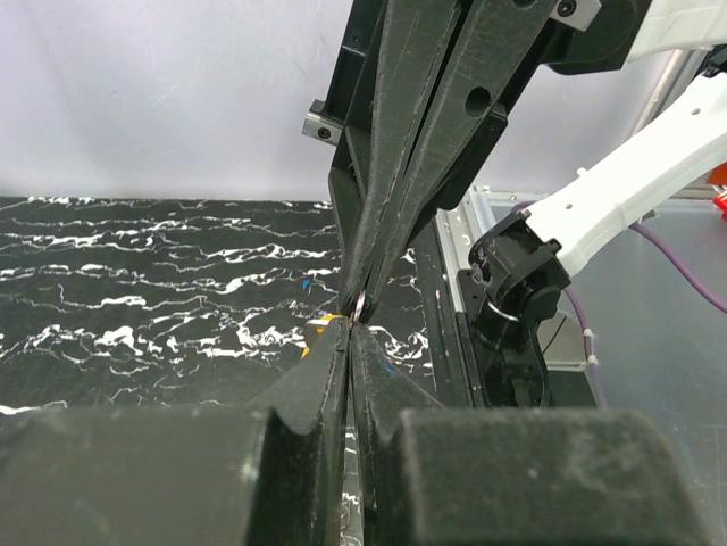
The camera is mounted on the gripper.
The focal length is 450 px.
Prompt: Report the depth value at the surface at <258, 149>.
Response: The surface at <258, 149> sits about 25.4 in away.

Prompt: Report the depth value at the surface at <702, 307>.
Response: The surface at <702, 307> sits about 22.1 in away.

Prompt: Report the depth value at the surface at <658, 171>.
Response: The surface at <658, 171> sits about 13.8 in away.

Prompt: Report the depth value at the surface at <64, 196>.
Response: The surface at <64, 196> sits about 26.9 in away.

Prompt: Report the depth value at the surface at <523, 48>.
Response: The surface at <523, 48> sits about 5.4 in away.

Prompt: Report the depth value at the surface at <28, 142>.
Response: The surface at <28, 142> sits about 25.2 in away.

